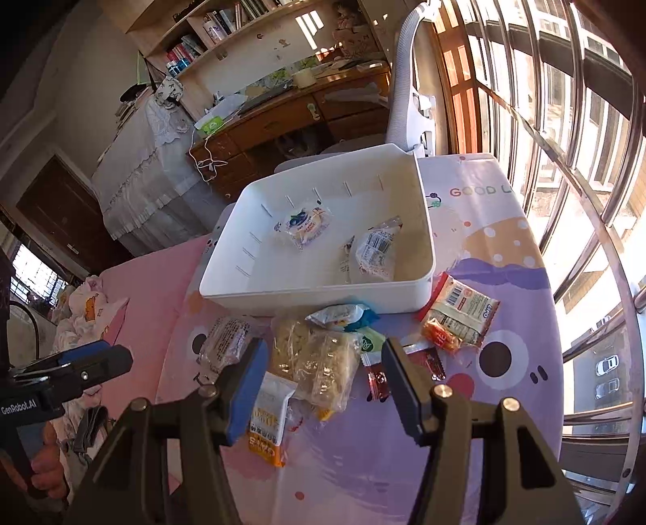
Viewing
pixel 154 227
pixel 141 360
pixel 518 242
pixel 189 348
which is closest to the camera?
pixel 518 242

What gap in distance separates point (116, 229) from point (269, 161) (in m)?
1.762

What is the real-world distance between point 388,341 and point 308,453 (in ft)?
0.742

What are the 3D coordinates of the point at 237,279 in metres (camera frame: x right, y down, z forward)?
(-0.148, 0.002, 0.406)

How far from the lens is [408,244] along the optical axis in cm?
28.8

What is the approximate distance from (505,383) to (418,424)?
21.9 cm

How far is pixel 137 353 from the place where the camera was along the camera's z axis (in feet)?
2.318

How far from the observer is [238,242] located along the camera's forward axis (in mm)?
416

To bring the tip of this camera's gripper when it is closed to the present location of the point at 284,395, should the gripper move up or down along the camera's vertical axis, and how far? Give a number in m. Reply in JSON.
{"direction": "down", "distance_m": 0.084}

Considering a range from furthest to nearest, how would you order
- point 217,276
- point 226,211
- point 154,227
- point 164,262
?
point 154,227 > point 164,262 > point 226,211 > point 217,276

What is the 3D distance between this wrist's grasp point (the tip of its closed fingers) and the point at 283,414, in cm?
15.4

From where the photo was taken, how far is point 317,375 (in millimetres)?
236

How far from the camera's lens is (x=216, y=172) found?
3.918 feet

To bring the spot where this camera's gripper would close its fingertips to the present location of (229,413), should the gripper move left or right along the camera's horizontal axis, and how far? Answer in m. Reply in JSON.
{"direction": "left", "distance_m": 0.032}

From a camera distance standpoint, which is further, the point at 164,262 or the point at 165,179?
the point at 165,179

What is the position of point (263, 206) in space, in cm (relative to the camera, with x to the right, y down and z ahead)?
(-12.2, -14.6, 47.7)

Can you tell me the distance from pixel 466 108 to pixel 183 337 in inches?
39.07

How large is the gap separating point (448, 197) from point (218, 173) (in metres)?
1.352

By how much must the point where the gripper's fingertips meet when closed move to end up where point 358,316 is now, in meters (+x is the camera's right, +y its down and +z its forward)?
(0.035, 0.004, 0.128)

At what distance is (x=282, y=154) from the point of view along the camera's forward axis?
4.927 feet

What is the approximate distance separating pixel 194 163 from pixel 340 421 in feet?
5.103

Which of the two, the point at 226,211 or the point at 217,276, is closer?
the point at 217,276

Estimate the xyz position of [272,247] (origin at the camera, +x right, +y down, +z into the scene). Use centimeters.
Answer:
(-9.5, -5.6, 44.6)

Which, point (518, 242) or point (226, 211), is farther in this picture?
point (226, 211)

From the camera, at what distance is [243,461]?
26.0 cm

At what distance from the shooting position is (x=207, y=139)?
1068mm

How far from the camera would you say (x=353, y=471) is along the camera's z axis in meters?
0.211
